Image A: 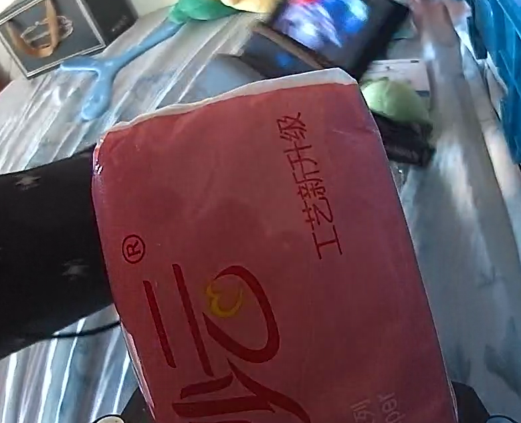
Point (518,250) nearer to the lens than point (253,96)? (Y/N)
N
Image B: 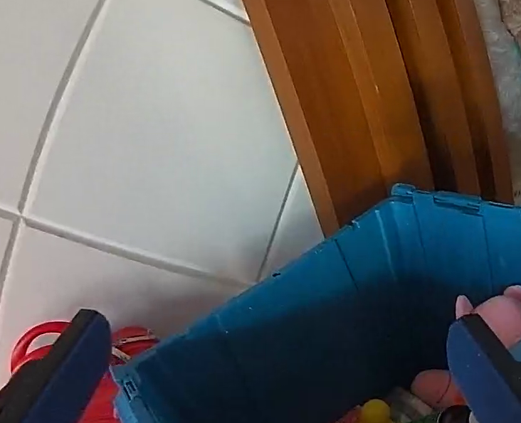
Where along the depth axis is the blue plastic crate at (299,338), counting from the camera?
482 millimetres
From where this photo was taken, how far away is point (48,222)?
581 millimetres
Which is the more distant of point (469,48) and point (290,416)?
Point (469,48)
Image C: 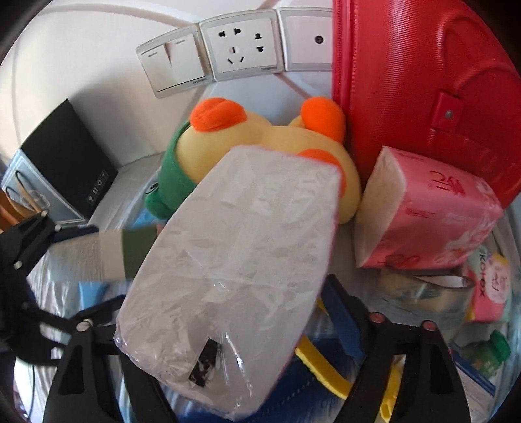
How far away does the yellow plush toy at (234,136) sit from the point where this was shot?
133 millimetres
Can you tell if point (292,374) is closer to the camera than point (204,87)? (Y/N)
Y
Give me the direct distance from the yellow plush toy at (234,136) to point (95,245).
127 millimetres
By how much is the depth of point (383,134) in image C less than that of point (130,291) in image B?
551 millimetres
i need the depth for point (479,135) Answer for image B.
817 millimetres
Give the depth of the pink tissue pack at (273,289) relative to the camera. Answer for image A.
72 millimetres
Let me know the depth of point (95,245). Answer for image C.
108 millimetres
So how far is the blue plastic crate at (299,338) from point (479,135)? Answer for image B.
609 millimetres
